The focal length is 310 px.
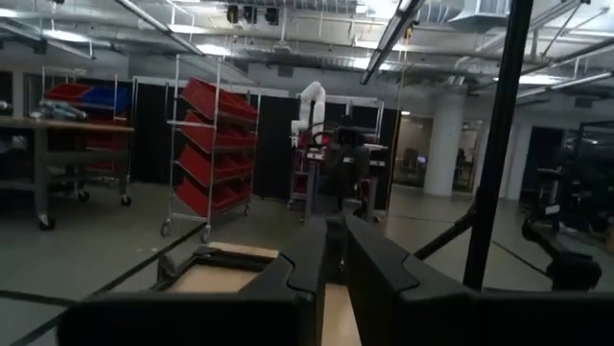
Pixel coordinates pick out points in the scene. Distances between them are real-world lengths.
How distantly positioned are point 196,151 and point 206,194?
520 mm

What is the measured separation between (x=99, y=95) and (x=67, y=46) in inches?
68.53

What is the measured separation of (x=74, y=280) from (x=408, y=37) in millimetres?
5234

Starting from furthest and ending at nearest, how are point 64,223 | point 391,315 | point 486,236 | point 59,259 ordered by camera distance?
point 64,223 > point 59,259 > point 486,236 > point 391,315

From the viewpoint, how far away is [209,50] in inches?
221.31

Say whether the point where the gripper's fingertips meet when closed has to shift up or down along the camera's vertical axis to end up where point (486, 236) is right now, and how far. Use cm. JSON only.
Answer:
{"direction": "down", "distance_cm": 13.3}

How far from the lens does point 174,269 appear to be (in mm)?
757

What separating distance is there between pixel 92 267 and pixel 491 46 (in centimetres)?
610.0

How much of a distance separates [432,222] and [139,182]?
4966 mm

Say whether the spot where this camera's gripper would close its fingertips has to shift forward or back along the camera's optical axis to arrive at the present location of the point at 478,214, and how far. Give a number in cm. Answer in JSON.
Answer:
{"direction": "forward", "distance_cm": 67.0}

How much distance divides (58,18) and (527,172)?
28.607 ft

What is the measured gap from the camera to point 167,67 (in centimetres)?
586.8

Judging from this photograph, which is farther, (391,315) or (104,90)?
(104,90)

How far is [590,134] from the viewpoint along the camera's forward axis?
532.9cm

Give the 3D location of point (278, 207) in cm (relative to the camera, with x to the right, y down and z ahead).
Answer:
(-49.5, 49.5, 502.0)

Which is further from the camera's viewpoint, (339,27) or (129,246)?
(339,27)

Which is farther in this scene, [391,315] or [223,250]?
[223,250]

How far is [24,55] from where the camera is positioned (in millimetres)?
5217

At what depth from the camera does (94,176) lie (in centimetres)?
436.7

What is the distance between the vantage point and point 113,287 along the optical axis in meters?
2.308

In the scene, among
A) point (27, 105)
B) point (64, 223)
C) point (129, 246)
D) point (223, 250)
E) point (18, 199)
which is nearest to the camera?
point (223, 250)

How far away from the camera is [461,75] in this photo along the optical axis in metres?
5.762

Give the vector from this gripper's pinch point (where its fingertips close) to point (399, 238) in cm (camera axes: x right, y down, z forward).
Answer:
(117.3, 79.9, 396.1)

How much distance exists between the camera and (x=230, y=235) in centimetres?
350.8

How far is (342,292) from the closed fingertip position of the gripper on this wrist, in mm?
720

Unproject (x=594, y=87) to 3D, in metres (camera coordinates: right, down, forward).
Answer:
(5.221, -1.618, 5.632)

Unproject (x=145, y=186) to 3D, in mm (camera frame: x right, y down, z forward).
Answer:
(-2890, 186, 5443)
